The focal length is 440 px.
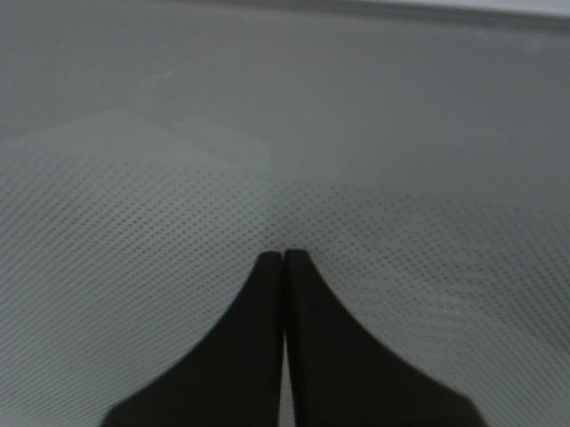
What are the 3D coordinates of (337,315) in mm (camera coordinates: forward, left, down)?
(85, -10, 24)

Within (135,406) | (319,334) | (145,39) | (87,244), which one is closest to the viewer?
(135,406)

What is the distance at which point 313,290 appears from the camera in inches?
3.73

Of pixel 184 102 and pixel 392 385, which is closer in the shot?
pixel 392 385

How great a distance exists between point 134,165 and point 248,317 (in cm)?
6.7

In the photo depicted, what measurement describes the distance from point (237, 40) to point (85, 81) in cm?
4.6

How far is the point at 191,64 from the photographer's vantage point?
4.68 inches

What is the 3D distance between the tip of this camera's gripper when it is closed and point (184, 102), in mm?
63

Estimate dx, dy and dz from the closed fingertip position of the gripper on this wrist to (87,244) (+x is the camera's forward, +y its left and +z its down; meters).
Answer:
(0.021, 0.063, -0.016)

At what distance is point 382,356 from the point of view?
71 millimetres

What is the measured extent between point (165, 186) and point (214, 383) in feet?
0.257

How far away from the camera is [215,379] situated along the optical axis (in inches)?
2.55

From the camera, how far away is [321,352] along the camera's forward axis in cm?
7.2

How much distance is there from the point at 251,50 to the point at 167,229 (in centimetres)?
5.9

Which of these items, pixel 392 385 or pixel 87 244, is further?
pixel 87 244

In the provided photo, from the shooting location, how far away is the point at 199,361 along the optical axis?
0.071m

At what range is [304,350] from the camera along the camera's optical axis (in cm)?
7.3

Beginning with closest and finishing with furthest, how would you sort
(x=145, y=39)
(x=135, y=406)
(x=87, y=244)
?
(x=135, y=406), (x=145, y=39), (x=87, y=244)

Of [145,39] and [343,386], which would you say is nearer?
[343,386]

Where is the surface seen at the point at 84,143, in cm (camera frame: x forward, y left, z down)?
(13.1, 5.9, -1.5)

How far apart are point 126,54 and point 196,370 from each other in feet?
0.292

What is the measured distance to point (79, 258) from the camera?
5.66 inches

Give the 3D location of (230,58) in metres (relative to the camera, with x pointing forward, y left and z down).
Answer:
(0.117, 0.014, -0.036)

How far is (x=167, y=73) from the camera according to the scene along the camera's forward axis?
121 mm

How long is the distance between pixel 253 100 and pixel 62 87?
5.6cm

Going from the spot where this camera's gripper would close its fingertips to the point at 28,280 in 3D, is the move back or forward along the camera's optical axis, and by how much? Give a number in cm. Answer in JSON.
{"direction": "forward", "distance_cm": 2.8}
